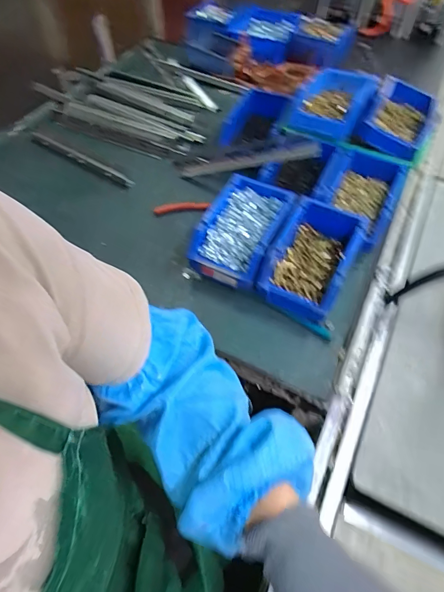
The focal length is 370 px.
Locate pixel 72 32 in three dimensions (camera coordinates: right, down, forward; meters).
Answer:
(-0.645, -1.134, 1.573)

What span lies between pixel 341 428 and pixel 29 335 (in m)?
0.380

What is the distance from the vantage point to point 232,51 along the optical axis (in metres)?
0.893

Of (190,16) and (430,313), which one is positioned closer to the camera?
(430,313)

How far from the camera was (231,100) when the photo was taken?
85.5 centimetres

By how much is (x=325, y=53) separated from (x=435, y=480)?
0.969 metres

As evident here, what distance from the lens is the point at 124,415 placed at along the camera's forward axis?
0.976 feet

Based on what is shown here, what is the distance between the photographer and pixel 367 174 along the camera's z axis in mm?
630

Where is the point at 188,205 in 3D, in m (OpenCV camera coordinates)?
(-0.058, -0.156, 0.629)

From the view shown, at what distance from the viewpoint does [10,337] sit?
0.614 ft

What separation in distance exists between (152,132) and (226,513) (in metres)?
0.707

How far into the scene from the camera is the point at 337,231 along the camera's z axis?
0.549 m

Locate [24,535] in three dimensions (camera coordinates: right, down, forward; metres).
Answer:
(-0.102, 0.124, 0.189)

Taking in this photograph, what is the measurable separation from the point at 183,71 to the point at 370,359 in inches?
32.52

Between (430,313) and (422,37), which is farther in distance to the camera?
(422,37)

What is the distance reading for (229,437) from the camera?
0.270 meters

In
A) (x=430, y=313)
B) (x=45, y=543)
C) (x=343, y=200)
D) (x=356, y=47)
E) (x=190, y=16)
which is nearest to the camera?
(x=45, y=543)

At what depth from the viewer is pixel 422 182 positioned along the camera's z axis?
719mm

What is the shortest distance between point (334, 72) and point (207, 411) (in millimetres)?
699

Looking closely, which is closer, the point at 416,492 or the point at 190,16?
the point at 416,492

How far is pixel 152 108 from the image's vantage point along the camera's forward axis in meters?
0.793

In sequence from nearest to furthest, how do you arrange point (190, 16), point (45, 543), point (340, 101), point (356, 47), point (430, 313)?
point (45, 543) < point (430, 313) < point (340, 101) < point (190, 16) < point (356, 47)

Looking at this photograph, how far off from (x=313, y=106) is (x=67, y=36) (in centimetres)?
145.7
